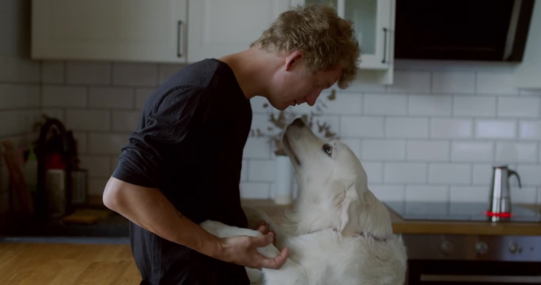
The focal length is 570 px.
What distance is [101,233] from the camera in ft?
6.98

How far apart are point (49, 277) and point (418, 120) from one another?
1.82m

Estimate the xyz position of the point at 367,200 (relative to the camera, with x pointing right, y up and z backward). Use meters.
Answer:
(0.25, -0.15, -1.45)

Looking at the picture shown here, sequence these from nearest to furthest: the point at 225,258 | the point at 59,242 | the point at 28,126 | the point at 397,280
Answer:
the point at 225,258, the point at 397,280, the point at 59,242, the point at 28,126

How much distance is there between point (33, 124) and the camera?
2.50 metres

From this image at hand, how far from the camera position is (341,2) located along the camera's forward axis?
234cm

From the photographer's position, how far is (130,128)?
8.61 ft

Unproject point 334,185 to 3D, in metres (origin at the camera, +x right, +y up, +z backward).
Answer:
(0.17, -0.11, -1.49)

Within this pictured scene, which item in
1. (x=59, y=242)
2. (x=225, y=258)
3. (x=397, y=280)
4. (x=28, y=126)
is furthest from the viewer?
(x=28, y=126)

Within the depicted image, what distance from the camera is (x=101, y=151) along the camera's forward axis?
8.63ft

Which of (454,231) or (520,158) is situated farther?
(520,158)

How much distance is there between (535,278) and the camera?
2.25 meters

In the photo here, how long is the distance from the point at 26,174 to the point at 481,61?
6.63 ft

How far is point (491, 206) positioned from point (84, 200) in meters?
1.76

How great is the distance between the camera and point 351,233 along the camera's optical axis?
1.40m

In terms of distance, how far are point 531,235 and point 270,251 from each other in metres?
1.39

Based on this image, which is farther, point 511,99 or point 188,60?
point 511,99

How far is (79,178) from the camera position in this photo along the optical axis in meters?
2.44

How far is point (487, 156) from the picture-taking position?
2.73 metres

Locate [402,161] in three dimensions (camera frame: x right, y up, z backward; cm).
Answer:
(63, -9, -272)

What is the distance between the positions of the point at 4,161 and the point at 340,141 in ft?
4.46

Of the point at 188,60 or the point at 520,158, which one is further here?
the point at 520,158

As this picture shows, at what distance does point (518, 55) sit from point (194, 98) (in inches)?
75.6
